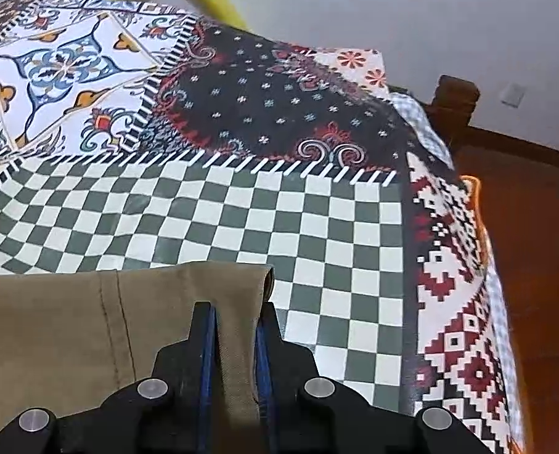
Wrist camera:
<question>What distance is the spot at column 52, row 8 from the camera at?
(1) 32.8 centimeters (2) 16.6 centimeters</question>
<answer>(1) 32.8 centimeters</answer>
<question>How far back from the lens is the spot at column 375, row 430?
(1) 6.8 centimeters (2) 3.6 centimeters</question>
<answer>(1) 6.8 centimeters</answer>
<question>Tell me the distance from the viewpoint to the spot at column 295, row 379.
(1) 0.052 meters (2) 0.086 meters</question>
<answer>(2) 0.086 meters</answer>
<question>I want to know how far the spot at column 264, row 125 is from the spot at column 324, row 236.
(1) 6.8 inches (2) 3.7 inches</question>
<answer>(2) 3.7 inches</answer>
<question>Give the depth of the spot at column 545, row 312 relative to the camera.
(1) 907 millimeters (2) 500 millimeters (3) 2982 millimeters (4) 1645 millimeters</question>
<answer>(1) 907 millimeters</answer>
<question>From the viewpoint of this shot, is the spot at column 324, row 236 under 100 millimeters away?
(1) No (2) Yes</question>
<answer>(1) No</answer>
